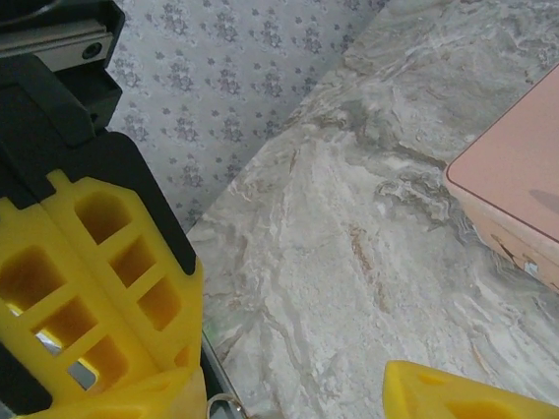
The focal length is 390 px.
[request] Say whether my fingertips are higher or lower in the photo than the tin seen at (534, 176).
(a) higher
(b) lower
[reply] b
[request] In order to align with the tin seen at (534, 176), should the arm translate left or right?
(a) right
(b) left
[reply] a
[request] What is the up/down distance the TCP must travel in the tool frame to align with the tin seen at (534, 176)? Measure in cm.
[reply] Up: 0.5 centimetres
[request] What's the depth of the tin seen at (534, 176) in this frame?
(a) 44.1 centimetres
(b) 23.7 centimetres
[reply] b
